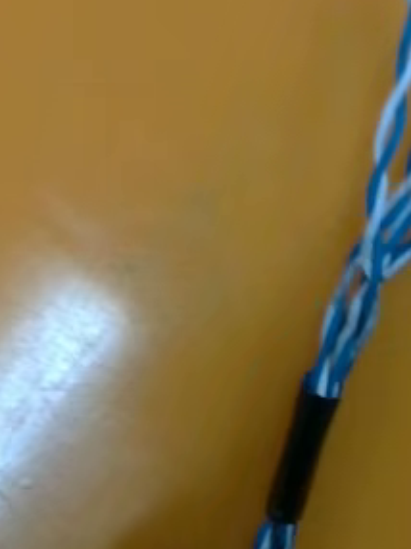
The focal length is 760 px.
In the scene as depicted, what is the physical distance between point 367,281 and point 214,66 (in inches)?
1.26

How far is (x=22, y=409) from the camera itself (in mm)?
108

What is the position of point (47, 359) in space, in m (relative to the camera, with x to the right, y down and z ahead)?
(-0.022, 0.012, 0.106)

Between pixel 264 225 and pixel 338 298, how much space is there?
1.3 cm

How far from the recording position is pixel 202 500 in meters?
0.106

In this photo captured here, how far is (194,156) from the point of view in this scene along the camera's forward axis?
9.6cm

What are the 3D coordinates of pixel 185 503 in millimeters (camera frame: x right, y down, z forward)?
(-3, 32, 107)

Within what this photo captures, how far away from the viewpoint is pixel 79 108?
9.7 cm

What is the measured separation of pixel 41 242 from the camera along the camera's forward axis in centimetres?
10.2

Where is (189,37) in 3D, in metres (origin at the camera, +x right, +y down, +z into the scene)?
(-0.002, -0.028, 0.093)

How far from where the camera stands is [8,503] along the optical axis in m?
0.112

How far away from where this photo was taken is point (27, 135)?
0.099 meters

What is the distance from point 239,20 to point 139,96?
15 millimetres

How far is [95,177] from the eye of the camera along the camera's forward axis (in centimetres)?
9.9

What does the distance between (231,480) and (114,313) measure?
0.028 meters

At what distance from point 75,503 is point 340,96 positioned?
6.7 centimetres

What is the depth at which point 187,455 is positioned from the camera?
0.105 metres
